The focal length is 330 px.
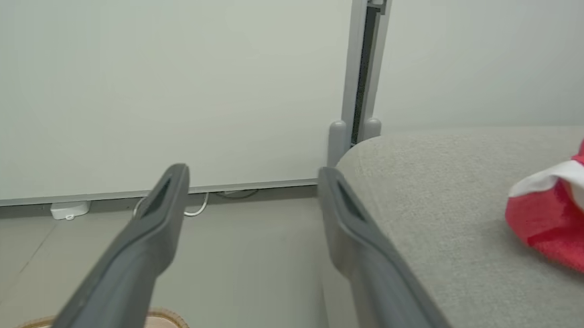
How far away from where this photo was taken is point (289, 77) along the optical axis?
2.241 feet

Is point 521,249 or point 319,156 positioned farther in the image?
point 319,156

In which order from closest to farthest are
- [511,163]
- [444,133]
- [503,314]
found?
[503,314]
[511,163]
[444,133]

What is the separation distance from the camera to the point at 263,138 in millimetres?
754

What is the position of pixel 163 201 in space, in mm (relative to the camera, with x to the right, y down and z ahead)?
(-36, 10, 87)

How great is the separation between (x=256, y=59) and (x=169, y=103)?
0.681 feet

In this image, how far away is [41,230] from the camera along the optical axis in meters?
0.77

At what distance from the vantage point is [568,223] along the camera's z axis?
0.25 metres

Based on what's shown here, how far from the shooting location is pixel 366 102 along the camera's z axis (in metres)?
0.74

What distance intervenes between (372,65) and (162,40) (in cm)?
42.6

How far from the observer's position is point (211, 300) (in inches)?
25.02

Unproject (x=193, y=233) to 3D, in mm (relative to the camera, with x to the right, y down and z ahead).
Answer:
(-243, 171, 782)

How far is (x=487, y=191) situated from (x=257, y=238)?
0.53 meters

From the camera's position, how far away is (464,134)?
0.48 meters

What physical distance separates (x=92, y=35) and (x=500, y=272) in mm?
706

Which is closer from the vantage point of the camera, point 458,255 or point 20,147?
point 458,255

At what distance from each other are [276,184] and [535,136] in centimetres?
52.9

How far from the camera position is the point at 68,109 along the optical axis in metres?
0.65

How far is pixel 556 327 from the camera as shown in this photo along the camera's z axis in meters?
0.23

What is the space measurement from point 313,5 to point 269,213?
49.4 centimetres

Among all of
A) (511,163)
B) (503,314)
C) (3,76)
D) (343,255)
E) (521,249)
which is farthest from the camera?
(3,76)

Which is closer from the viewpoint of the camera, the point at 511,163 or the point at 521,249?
the point at 521,249

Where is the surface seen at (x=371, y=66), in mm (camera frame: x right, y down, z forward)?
(162, -202, 694)
